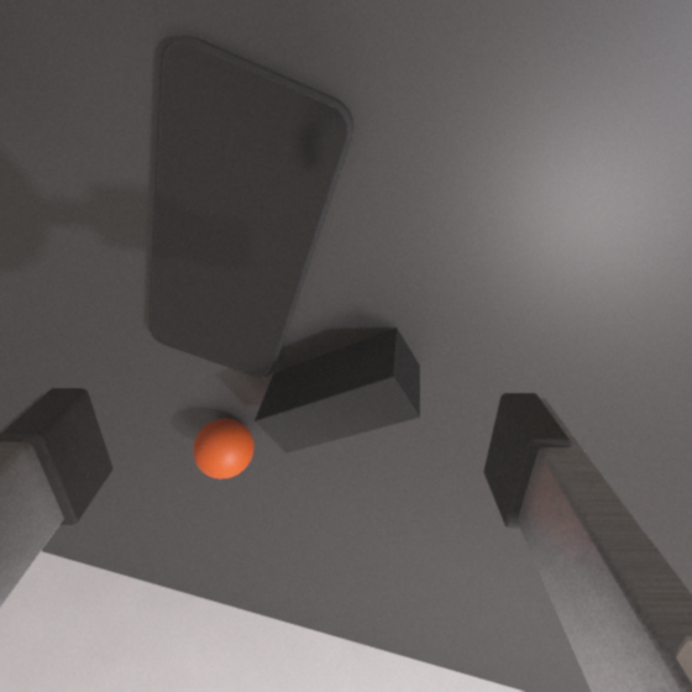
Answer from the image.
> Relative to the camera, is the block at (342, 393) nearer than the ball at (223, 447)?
yes
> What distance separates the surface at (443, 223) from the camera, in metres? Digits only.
0.186
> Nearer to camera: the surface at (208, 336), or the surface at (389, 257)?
surface at (389, 257)
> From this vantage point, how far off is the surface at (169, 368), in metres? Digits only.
0.272
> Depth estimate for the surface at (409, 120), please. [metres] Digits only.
0.163
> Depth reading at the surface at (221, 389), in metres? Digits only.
0.278
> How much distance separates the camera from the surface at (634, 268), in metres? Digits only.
0.187
